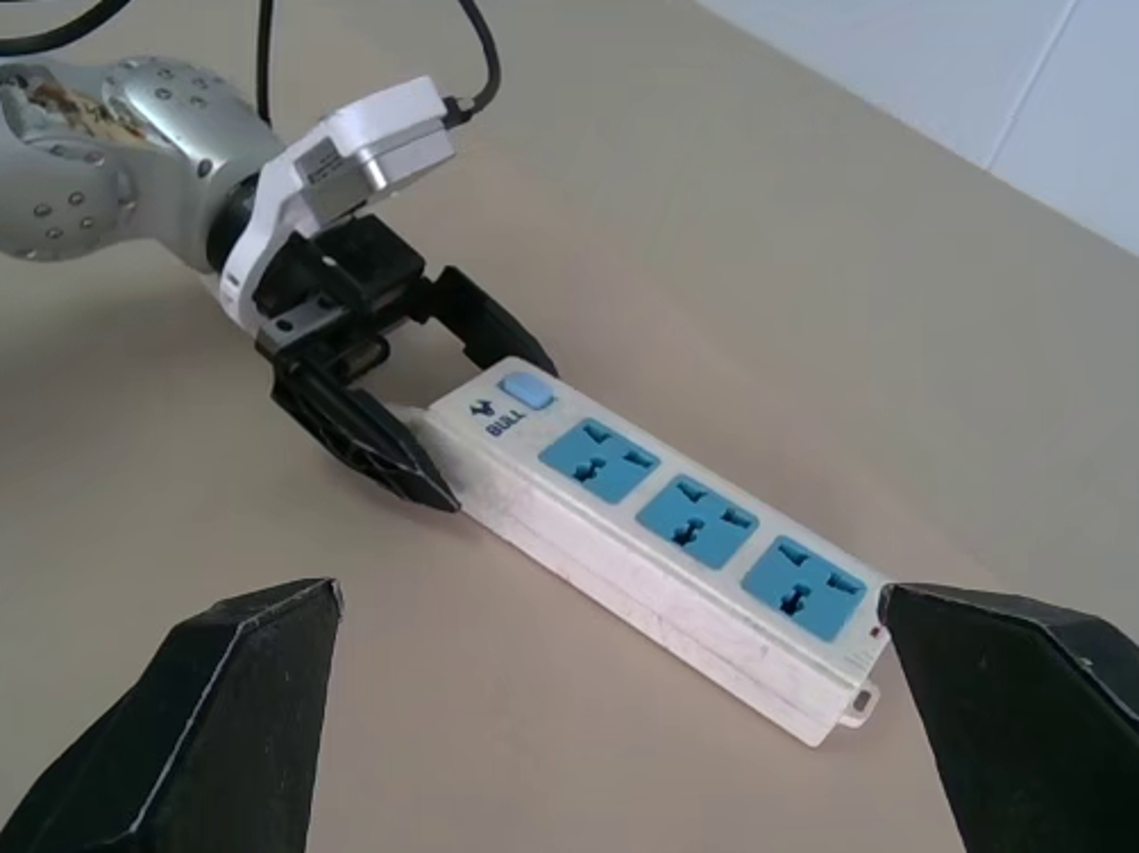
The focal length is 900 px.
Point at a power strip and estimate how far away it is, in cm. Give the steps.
Position in the image: (733, 586)
Opposite edges: (448, 395), (867, 674)
Apparent span = sqrt((867 - 448)**2 + (674 - 395)**2) = 503 px
Real span ~ 17.2 cm
Distance from the camera = focal length * real span / apparent span = 900 * 17.2 / 503 = 30.8 cm
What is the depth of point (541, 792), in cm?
26.1
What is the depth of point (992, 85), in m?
0.618
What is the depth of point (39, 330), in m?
0.361
